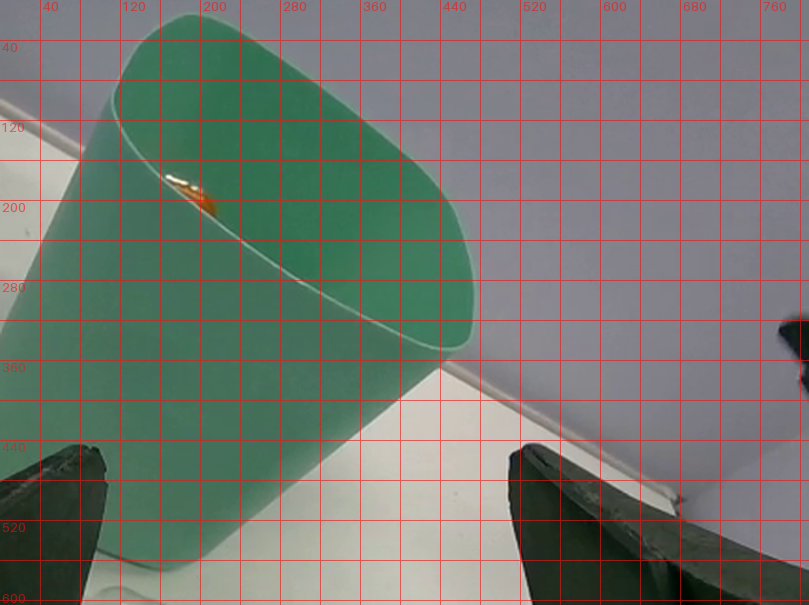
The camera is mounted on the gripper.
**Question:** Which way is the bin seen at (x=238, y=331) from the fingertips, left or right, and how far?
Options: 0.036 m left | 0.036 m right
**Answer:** 0.036 m left

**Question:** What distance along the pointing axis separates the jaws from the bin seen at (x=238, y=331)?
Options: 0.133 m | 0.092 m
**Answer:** 0.133 m

